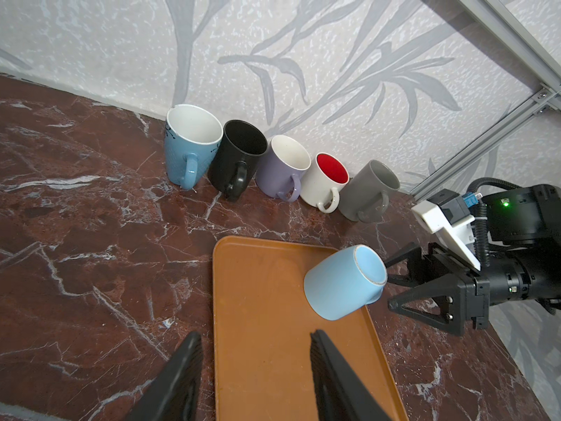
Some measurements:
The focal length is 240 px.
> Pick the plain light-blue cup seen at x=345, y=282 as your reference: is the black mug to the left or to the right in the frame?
left
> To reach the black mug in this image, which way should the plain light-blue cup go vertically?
up
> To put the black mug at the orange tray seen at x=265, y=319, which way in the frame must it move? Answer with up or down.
down
